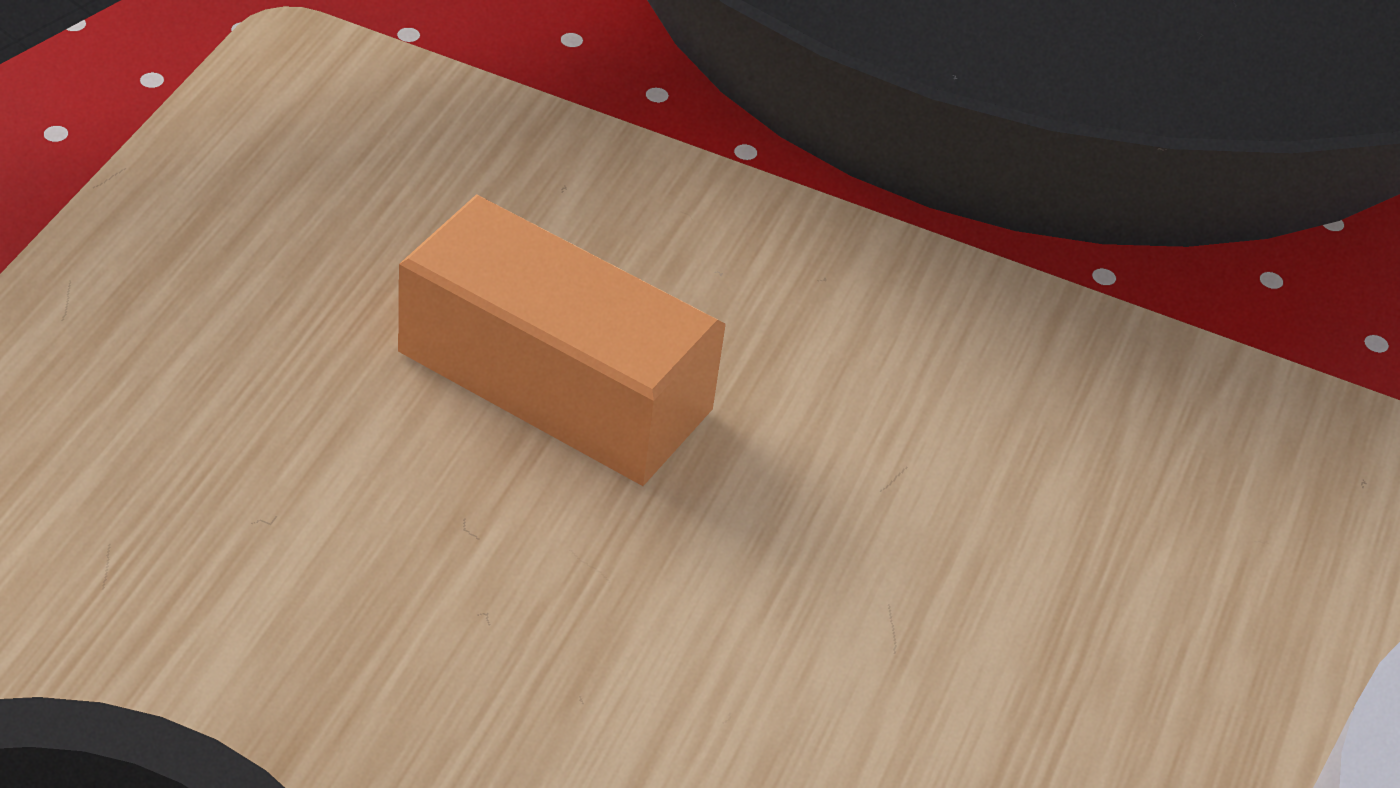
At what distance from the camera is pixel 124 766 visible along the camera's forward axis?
0.30 meters

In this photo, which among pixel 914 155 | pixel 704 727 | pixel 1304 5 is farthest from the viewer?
pixel 1304 5

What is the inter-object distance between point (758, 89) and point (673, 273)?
0.134ft

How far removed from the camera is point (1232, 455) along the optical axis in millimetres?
421

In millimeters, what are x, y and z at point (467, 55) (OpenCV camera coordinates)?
(-46, -67, 476)

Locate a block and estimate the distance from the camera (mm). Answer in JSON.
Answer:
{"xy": [559, 338], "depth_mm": 392}

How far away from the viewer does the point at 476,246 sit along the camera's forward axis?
1.327 ft

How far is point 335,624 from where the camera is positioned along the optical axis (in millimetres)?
377

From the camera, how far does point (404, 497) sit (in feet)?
1.30

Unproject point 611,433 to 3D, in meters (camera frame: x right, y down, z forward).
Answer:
(-0.015, 0.007, 0.397)

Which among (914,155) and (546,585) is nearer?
(546,585)

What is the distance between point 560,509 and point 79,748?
4.49 inches

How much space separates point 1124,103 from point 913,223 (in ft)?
0.19

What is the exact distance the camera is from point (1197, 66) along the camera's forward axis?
0.49 meters

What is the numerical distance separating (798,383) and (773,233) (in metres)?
0.04

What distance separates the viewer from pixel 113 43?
18.42 inches

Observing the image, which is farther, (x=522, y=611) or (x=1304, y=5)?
(x=1304, y=5)

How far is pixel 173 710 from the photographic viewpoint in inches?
14.30
